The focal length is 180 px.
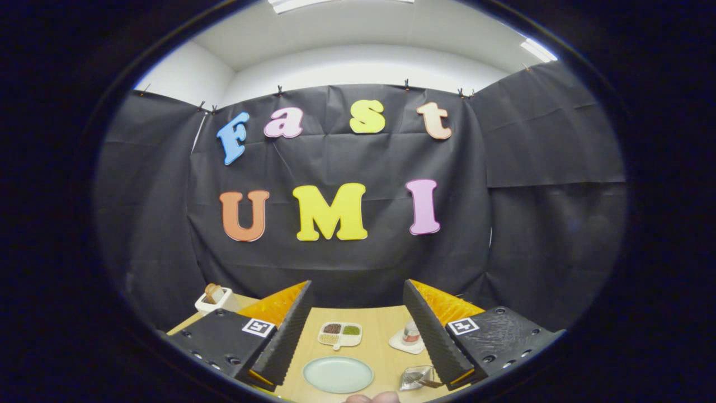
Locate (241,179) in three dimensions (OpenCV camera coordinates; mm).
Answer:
(-709, -169, 866)

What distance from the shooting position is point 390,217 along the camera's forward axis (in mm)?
889

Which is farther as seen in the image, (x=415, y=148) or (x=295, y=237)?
(x=415, y=148)

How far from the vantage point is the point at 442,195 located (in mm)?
924

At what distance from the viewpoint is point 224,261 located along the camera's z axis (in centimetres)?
77.1

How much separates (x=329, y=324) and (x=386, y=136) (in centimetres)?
111.9

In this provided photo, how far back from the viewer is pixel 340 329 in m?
0.516

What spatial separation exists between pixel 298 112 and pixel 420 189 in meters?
0.935

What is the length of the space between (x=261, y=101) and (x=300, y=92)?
30.6 centimetres

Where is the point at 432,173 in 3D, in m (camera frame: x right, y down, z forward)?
(0.388, -0.202, 0.942)

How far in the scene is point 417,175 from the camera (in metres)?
0.941

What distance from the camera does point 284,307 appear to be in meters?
0.091

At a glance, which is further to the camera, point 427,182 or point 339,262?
point 427,182

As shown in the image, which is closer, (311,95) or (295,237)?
(295,237)

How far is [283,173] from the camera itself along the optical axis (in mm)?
895

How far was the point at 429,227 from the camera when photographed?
893mm

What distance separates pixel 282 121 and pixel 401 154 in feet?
2.577

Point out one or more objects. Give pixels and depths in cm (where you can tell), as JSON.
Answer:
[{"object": "table", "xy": [386, 358]}, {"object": "pale green plate", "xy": [337, 374]}, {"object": "wire cutlery holder", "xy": [417, 378]}, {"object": "divided dish", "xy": [340, 334], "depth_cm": 48.5}, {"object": "white container", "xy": [213, 299]}, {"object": "white coaster", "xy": [404, 343]}]
